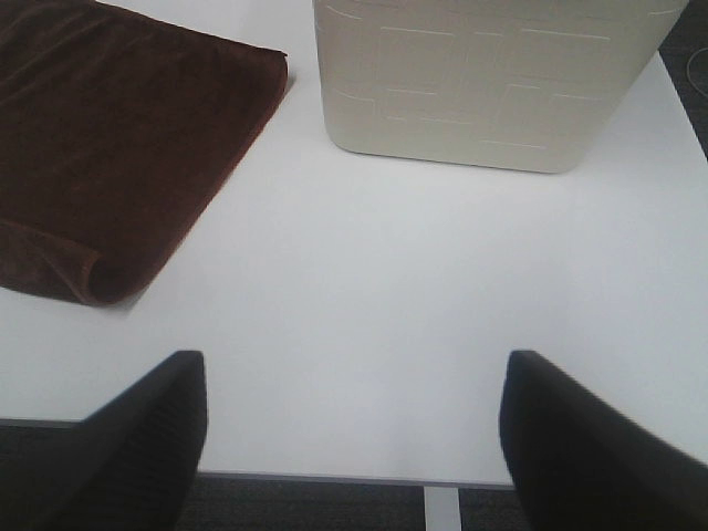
Question: How far does the camera sit from the beige basket at (487, 76)?
Answer: about 34.8 centimeters

Question: What is the distance between the camera and the point at (604, 440)?
Answer: about 8.2 centimeters

Question: Find the distance between the point at (531, 444) and the camera.
Answer: about 10.5 centimeters

Question: What's the distance from my viewpoint to the point at (535, 30)?
Answer: about 31.2 centimeters

Question: Which lies at the greater depth: the point at (651, 467) or the point at (514, 61)?
Answer: the point at (514, 61)

Question: Could you check if the point at (672, 482) is closer to the camera than 4.5 centimeters? True or false?
Answer: false

